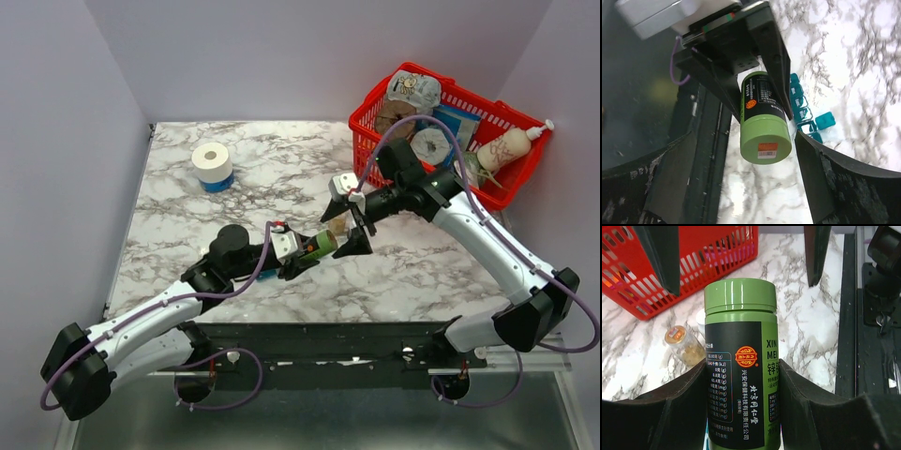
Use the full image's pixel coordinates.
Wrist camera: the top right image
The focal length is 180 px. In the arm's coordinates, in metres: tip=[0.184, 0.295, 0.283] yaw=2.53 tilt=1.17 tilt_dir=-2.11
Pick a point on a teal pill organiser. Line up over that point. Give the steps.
Teal pill organiser: at (802, 109)
Spot straight below the gripper: (748, 139)
Offset right in the picture ≈ 0.076 m
Offset up in the picture ≈ 0.097 m
Picture right, in the arm's axes = (cos(yaw), sin(yaw)) = (cos(2.53), sin(2.53)) = (-0.819, 0.574)
Picture up, in the arm's axes = (-sin(yaw), cos(yaw)) = (-0.574, -0.819)
Move = offset right × picture right + offset up × picture up = 0.076 × (-0.819, 0.574) + 0.097 × (-0.574, -0.819) = (-0.118, -0.036) m
New position = tip + move = (0.184, 0.295) + (-0.118, -0.036) = (0.066, 0.259) m
Length of the move = √((-0.118)² + (-0.036)²) = 0.123 m
Lined up already (within 0.02 m)? 0.123 ≥ 0.02, so no
